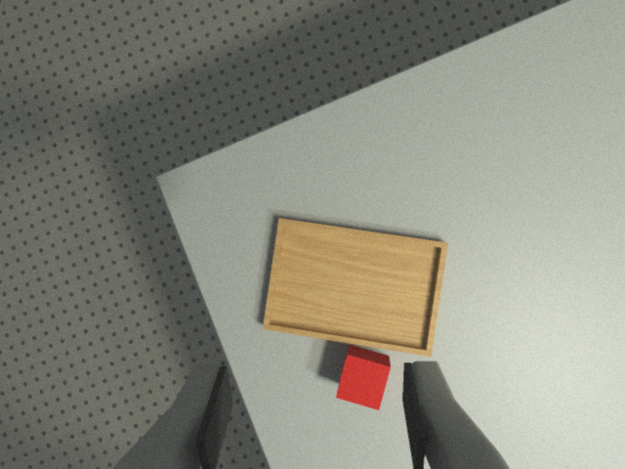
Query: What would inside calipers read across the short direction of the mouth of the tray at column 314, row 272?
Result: About 9.9 centimeters
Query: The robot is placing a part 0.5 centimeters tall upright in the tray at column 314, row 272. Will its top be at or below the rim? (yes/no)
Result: Yes
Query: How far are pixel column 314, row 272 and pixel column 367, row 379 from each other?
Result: About 11.4 centimeters
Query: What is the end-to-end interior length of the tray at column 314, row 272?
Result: About 15.4 centimeters
